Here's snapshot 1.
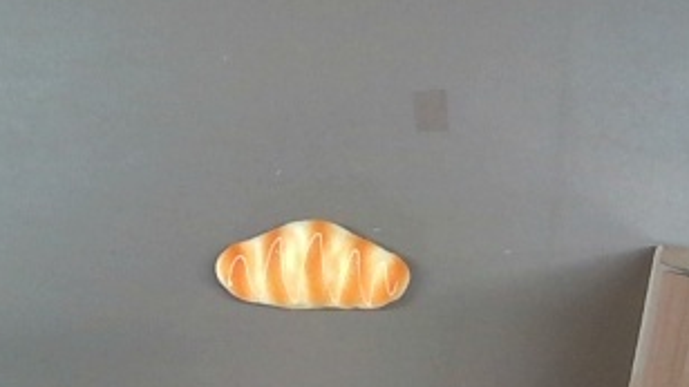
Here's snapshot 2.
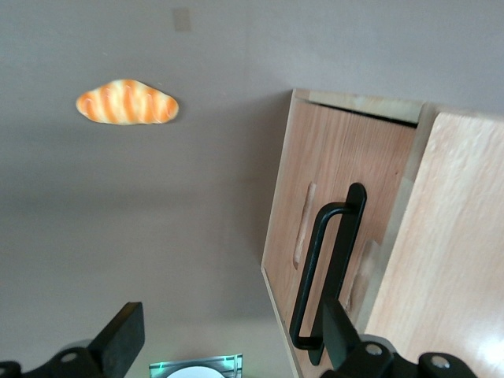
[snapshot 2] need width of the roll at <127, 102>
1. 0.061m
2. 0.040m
1.

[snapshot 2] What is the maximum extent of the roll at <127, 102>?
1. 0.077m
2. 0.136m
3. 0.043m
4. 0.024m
2.

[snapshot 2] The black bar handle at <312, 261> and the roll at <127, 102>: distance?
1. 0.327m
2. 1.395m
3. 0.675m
1.

